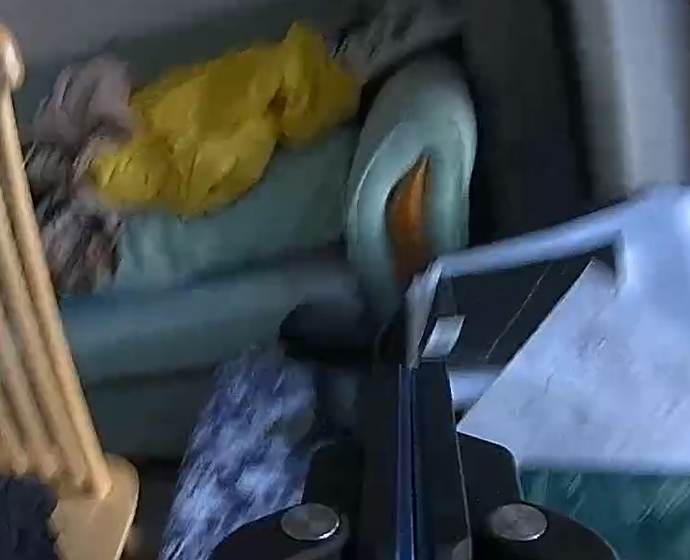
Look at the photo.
What's the range from the camera to the point at (21, 437), in cm?
64.3
depth of the point at (82, 90)
Measure in cm.
121.6
the point at (36, 168) further from lens than the point at (78, 329)
Yes
How do the point at (510, 61) and the point at (110, 151) compare, which is closer to the camera?
point at (510, 61)
distance camera the point at (301, 536)
Measure in cm.
6.7
Not the pixel distance, the real one: how far is the point at (510, 61) from the point at (36, 168), in cm?
93.3
Distance, the point at (301, 536) to the point at (78, 329), in cm?
110.3
